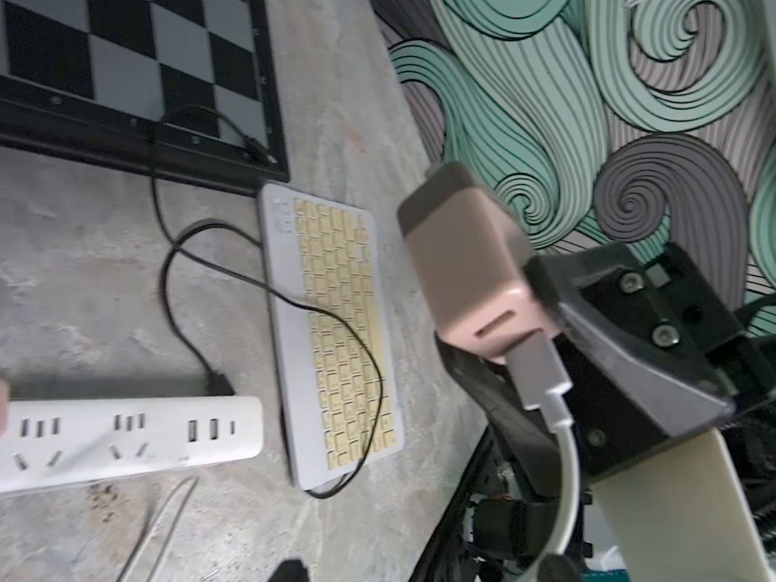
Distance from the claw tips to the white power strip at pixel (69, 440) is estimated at 24 centimetres.
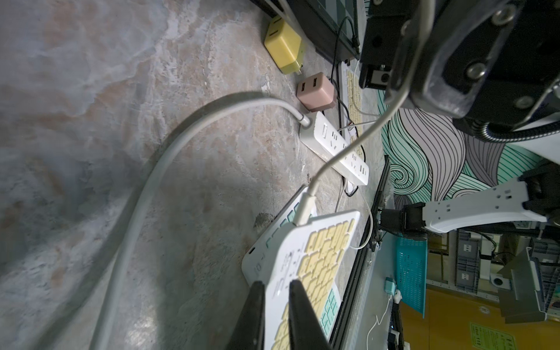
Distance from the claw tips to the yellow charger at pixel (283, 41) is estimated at 22 centimetres.
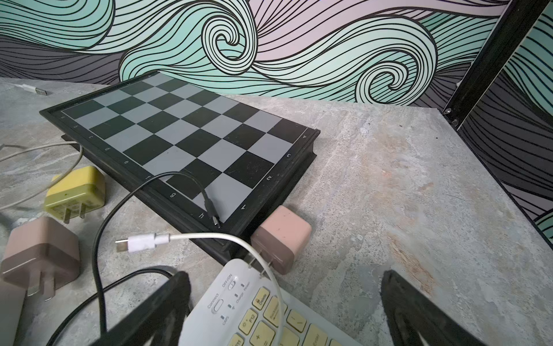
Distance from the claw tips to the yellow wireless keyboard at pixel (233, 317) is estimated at 9 centimetres.
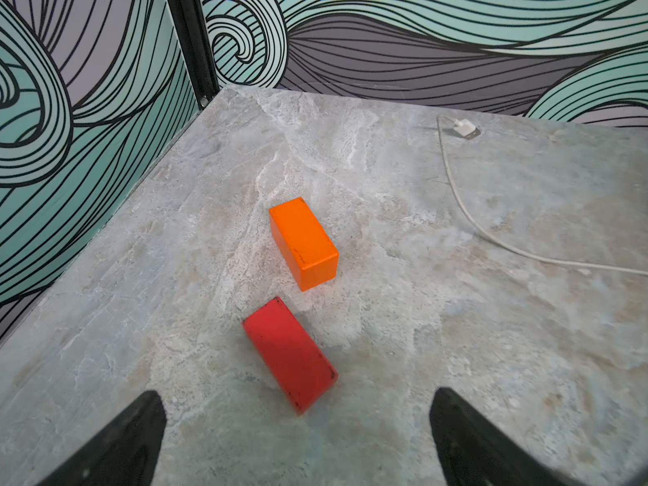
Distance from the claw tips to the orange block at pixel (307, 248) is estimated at 10 centimetres.
